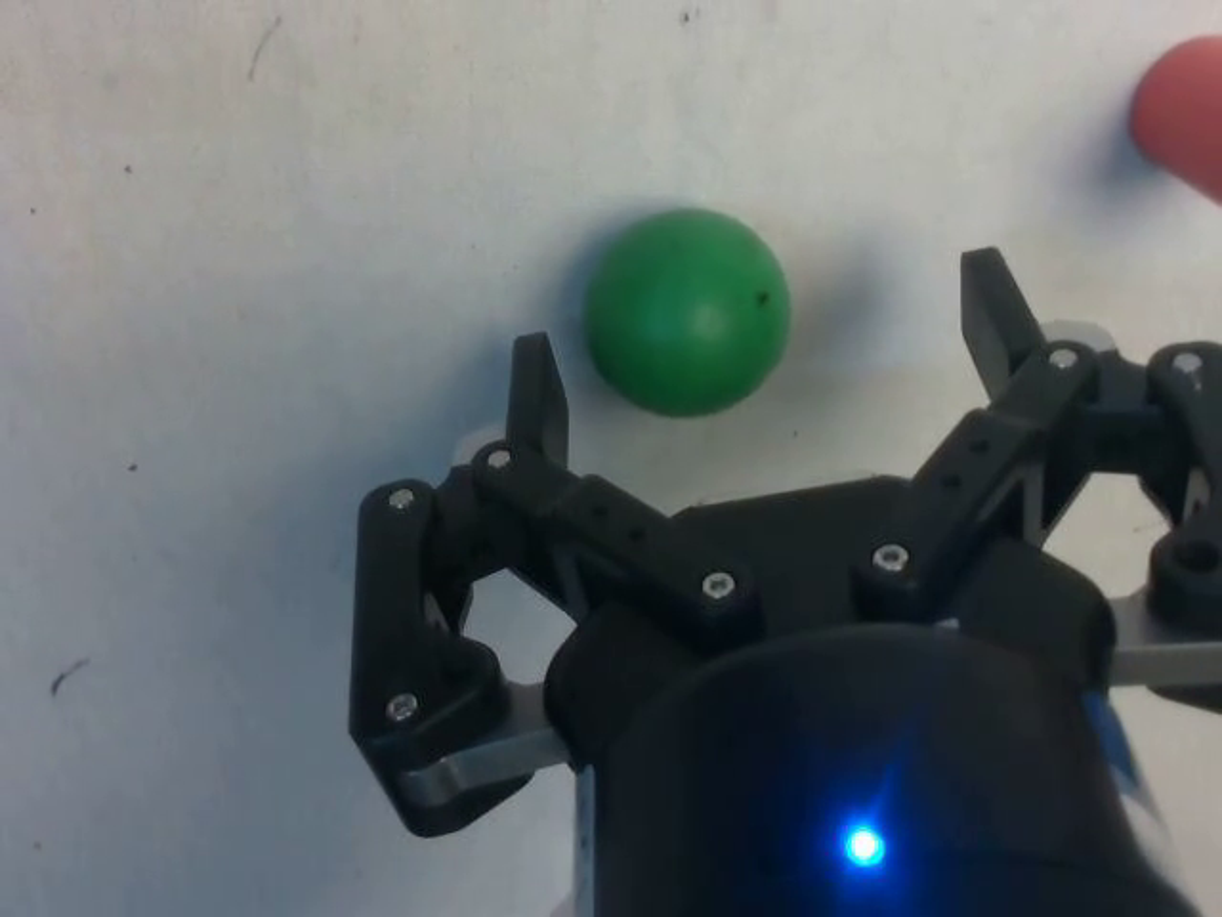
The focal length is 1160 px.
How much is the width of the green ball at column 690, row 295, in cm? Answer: It's about 4.2 cm across.
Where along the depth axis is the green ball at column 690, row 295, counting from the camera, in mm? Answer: That's 228 mm.
